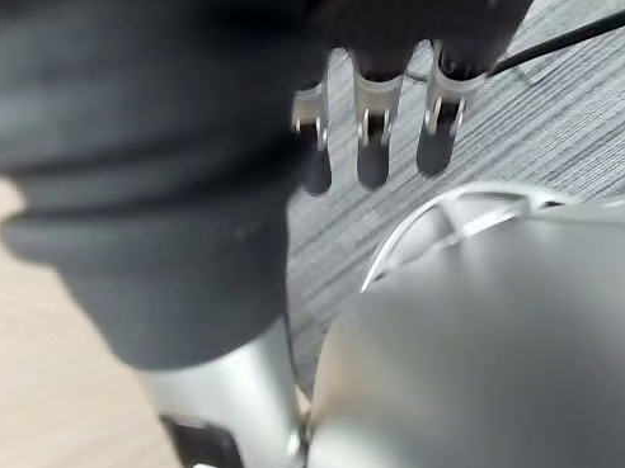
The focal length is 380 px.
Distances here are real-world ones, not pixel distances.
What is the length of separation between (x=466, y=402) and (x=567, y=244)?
0.257ft

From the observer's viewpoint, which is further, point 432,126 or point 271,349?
point 432,126

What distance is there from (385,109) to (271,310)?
0.411 feet

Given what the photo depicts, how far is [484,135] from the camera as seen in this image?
22.46 inches

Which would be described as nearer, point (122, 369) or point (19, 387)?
point (19, 387)

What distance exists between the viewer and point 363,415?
85 mm

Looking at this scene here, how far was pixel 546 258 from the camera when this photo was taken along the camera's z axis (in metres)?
0.11

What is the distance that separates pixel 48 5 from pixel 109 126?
1.2 cm

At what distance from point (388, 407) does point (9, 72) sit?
0.09 meters

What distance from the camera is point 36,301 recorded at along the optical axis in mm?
404

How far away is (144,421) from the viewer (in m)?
0.40

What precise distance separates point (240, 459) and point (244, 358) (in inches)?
0.83

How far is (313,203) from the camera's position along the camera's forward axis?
2.185 feet

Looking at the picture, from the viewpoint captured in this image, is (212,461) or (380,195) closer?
(212,461)

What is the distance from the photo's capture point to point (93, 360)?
0.41 meters

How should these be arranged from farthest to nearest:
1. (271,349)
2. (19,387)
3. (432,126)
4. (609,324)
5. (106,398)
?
(106,398), (19,387), (432,126), (609,324), (271,349)

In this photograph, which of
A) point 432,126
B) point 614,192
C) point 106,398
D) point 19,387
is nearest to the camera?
point 432,126

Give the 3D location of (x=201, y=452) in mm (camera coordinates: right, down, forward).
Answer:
(-20, 39, 66)

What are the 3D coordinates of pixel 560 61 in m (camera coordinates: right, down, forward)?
(0.344, -0.239, 0.542)

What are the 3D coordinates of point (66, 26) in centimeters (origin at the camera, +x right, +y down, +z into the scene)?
(-2.5, -2.1, 4.3)

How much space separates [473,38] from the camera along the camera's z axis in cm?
8.7

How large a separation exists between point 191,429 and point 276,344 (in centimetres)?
2.0

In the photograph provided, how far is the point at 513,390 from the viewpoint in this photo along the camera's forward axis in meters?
0.07
